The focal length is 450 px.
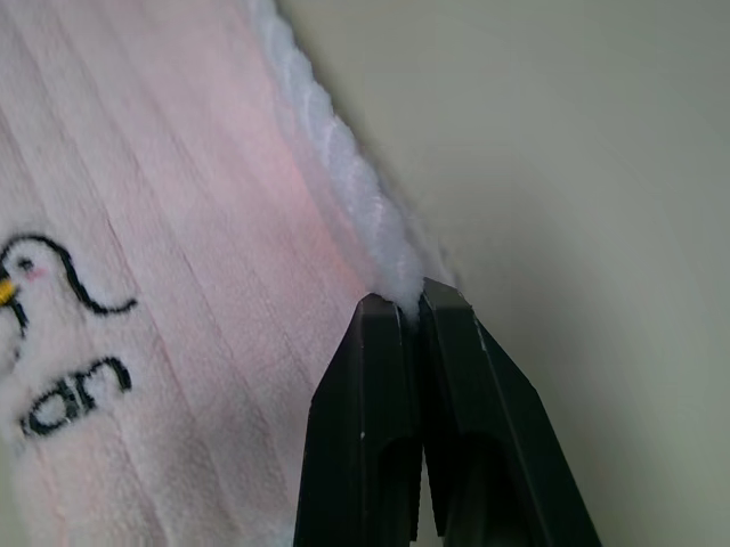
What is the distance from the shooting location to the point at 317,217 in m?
0.11

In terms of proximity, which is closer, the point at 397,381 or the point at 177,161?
the point at 397,381

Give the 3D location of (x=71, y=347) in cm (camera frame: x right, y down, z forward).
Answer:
(-6.5, 1.7, 10.0)

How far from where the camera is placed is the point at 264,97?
0.408ft

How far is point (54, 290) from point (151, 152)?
0.04 meters

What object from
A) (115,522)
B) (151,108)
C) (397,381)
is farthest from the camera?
(151,108)

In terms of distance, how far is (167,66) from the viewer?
128 mm

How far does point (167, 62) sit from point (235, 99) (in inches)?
0.97

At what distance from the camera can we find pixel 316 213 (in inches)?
4.42

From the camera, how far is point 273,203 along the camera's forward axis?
0.11 m

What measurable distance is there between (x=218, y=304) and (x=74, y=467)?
0.145 feet

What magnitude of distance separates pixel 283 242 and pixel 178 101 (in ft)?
0.18

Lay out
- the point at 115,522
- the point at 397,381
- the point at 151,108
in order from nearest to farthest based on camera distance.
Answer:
the point at 397,381
the point at 115,522
the point at 151,108

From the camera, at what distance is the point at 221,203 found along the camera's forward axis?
0.377 ft

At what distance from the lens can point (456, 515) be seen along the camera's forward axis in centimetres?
6.4

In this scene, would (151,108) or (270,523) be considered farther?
(151,108)

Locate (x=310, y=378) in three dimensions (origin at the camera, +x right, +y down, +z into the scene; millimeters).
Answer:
(-10, 23, 97)

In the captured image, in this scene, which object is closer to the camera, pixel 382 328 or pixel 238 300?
pixel 382 328

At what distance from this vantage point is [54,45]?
0.13m

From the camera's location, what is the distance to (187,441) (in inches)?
3.69

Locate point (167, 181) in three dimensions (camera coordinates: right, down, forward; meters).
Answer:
(-0.050, -0.024, 0.117)

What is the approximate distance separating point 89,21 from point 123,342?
9.7 centimetres

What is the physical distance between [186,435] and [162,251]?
0.04m
